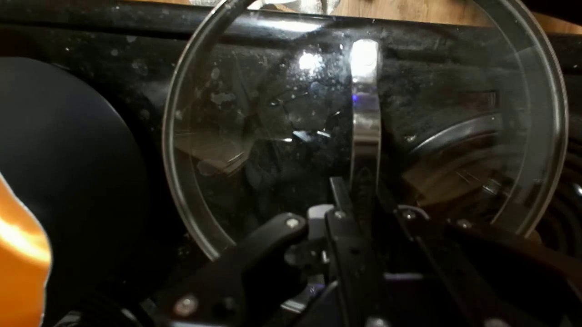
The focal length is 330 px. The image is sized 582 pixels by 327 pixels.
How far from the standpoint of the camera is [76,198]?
0.224m

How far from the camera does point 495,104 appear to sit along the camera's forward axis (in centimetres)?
20.0

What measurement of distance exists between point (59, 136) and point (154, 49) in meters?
0.108

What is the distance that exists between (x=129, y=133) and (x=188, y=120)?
0.375ft

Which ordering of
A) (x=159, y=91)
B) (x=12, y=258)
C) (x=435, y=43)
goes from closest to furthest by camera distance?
(x=435, y=43)
(x=159, y=91)
(x=12, y=258)

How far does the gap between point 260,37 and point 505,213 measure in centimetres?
18.4

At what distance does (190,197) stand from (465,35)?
192mm

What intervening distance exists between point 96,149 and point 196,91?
107 mm

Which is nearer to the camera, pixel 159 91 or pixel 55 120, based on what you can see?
pixel 55 120

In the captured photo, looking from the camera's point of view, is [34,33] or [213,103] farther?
[34,33]

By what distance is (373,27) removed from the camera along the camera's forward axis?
0.203 m

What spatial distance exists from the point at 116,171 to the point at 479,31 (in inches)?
10.65

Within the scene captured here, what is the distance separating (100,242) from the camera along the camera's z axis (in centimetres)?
24.6

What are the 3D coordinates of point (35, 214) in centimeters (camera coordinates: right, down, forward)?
(-14.7, 2.9, 19.0)

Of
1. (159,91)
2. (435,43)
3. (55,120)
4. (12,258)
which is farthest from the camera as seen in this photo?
(12,258)

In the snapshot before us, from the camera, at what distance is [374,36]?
0.205 metres

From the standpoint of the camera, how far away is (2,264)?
34.9 centimetres

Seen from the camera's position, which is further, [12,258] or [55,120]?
[12,258]

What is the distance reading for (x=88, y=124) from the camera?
25.8 centimetres

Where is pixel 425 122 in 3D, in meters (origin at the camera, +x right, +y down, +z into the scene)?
(0.087, -0.027, 0.219)

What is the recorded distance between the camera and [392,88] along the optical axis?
214mm

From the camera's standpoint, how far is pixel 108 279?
1.227 ft

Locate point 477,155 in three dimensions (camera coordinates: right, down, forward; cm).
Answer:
(11.6, -0.5, 21.0)
